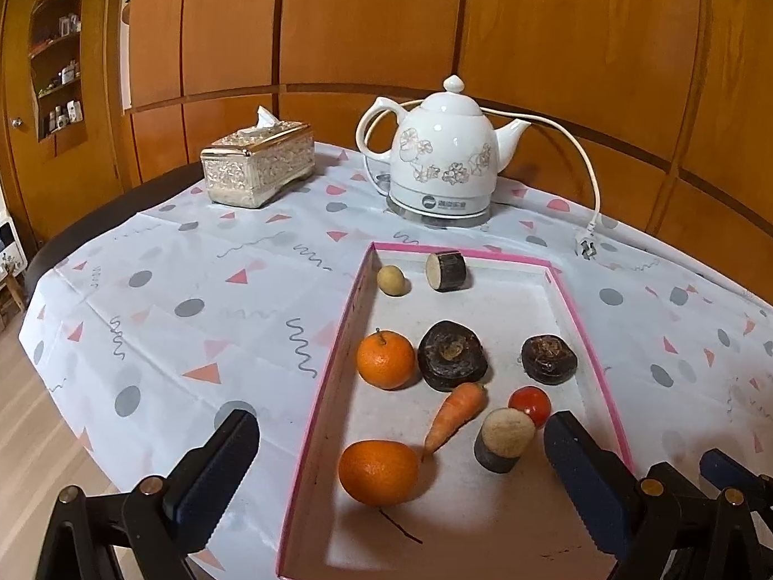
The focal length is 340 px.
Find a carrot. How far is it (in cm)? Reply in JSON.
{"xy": [455, 414], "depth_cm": 19.8}
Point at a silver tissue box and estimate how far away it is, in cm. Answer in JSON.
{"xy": [259, 170], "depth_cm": 42.7}
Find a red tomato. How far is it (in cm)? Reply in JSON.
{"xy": [529, 405], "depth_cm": 19.7}
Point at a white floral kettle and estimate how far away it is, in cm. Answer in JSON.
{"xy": [446, 165], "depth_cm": 38.1}
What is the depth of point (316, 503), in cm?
16.1
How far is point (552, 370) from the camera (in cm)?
22.7
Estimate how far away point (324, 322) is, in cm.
27.8
